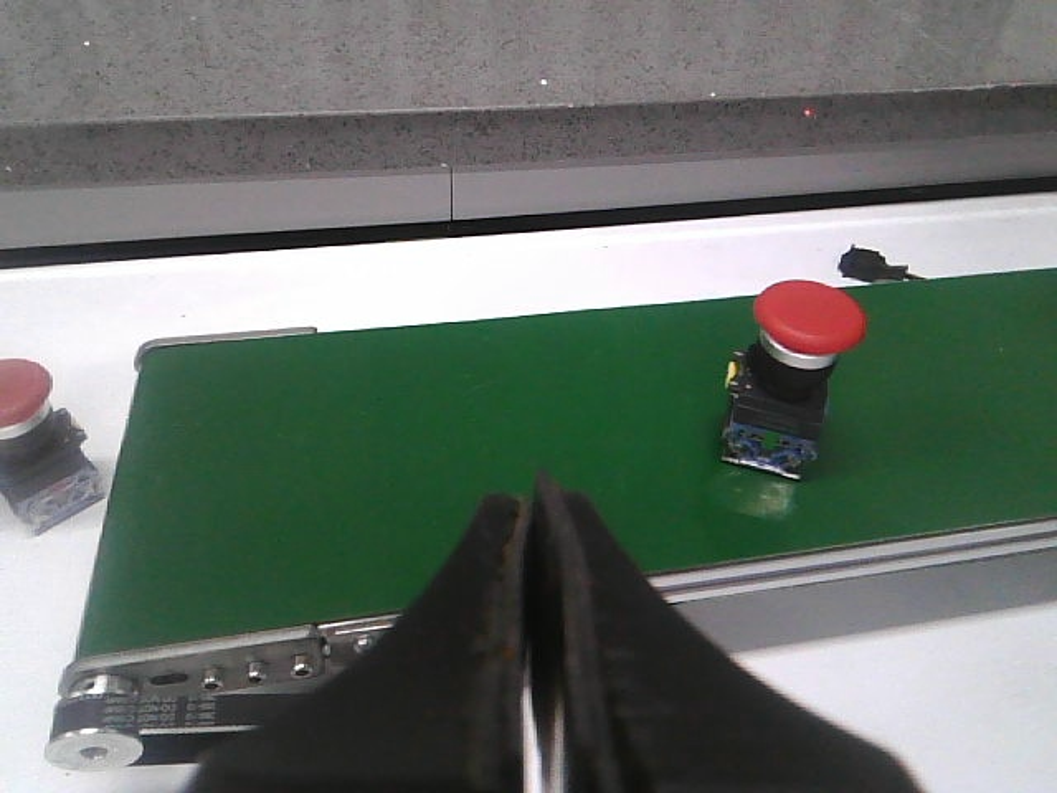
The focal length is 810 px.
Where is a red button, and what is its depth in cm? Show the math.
Pixel: (805, 314)
Endpoints: (757, 318), (866, 318)
Size in the image = 866 − 757 = 109 px
True size ≈ 3.9 cm
Distance = focal length × true size / size in the image = 810 × 3.9 / 109 = 29.0 cm
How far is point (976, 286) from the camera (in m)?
0.426
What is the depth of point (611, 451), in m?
0.336
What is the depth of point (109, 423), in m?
0.425
